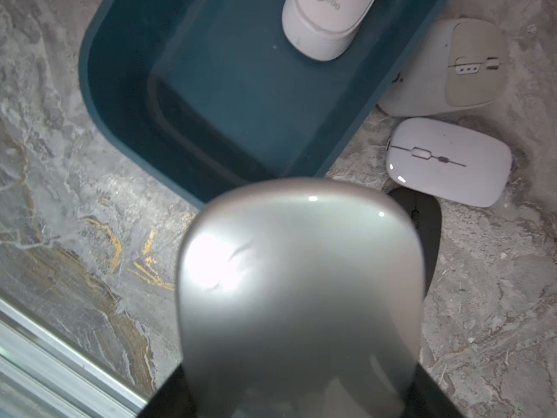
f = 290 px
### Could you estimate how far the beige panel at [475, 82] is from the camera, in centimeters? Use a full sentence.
Along the camera's viewing axis, the beige panel at [475, 82] is 20.4 cm out.

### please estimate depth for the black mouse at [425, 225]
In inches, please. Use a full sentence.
The distance between the lens and the black mouse at [425, 225] is 9.5 in.

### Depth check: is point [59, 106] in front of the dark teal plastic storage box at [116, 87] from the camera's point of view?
no

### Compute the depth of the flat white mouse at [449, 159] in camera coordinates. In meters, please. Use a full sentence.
The z-distance from the camera to the flat white mouse at [449, 159] is 0.226 m.

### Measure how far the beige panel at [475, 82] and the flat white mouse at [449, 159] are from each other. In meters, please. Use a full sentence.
The real-world distance between the beige panel at [475, 82] and the flat white mouse at [449, 159] is approximately 0.058 m.

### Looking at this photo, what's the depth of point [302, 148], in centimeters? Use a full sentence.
Seen from the camera, point [302, 148] lies at a depth of 24.5 cm.

